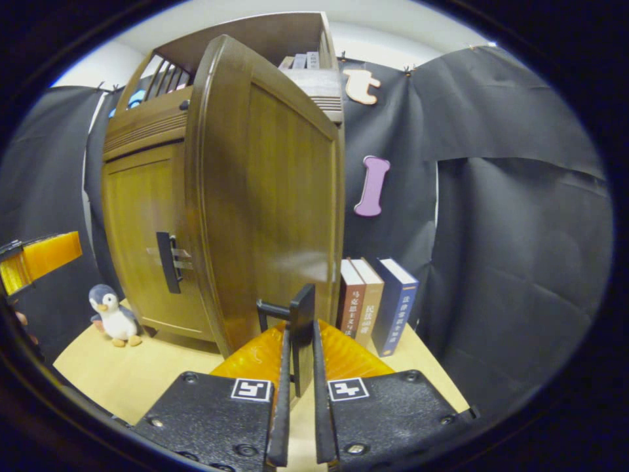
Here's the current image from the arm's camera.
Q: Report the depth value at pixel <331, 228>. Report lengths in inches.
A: 13.1
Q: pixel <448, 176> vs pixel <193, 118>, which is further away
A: pixel <448, 176>
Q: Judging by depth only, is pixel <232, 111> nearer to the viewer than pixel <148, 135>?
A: yes
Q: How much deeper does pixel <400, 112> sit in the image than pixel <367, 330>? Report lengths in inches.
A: 15.7
